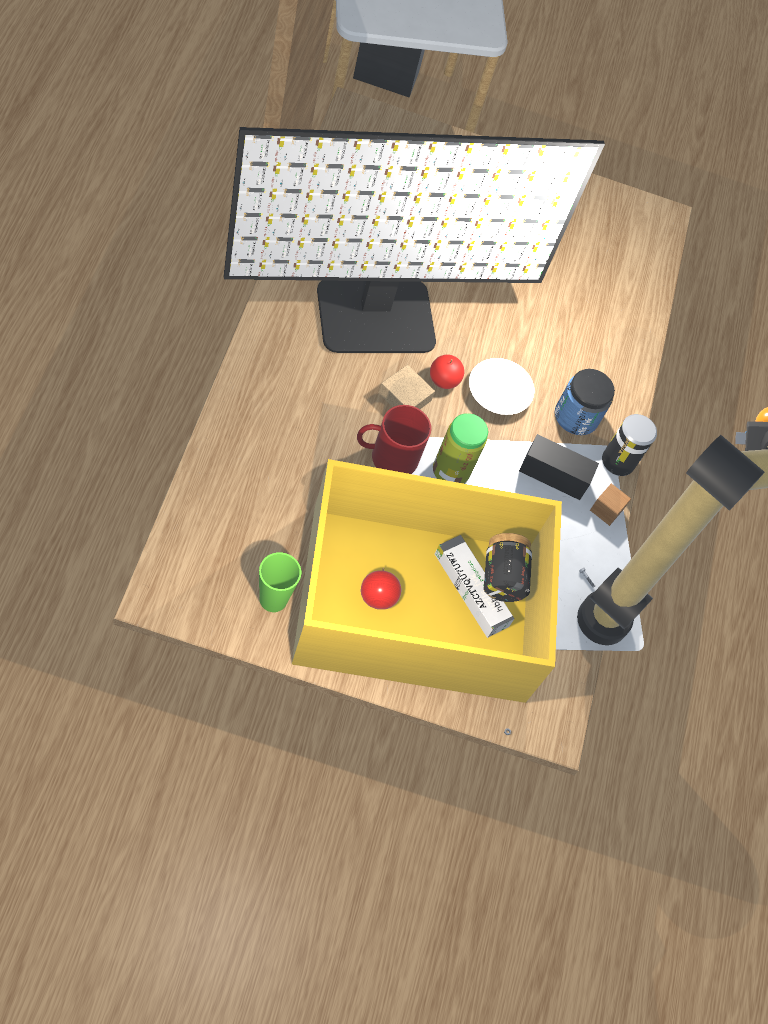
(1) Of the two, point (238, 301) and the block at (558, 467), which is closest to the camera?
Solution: The block at (558, 467)
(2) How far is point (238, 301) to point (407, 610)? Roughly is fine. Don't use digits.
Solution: One hundred thirty-nine centimetres
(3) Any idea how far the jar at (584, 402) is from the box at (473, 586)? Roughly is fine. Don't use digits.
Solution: Forty-two centimetres
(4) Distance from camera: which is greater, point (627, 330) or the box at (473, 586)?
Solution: Point (627, 330)
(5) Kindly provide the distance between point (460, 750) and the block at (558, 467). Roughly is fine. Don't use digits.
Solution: Eighty-two centimetres
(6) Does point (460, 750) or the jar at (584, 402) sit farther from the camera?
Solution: Point (460, 750)
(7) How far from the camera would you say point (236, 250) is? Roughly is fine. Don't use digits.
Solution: Two hundred twenty-four centimetres
